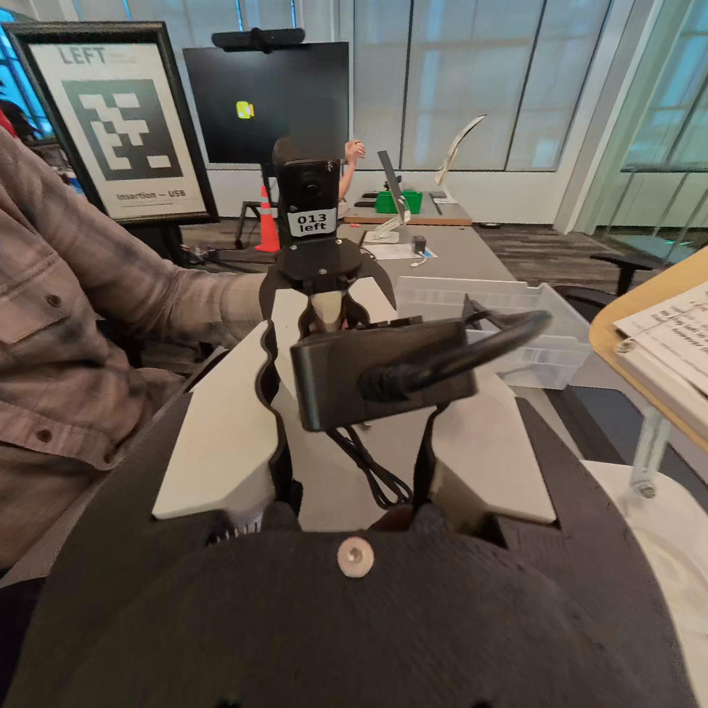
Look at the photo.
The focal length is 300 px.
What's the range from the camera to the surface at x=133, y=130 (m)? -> 0.567 m or so.
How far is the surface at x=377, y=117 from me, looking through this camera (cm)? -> It's roughly 418.7 cm from the lens.
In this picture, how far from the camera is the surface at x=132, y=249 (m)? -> Estimated at 0.369 m.
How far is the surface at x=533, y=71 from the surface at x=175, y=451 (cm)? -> About 565.6 cm apart.
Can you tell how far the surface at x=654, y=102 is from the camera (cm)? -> 356.7 cm.
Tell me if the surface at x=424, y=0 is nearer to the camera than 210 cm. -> No.
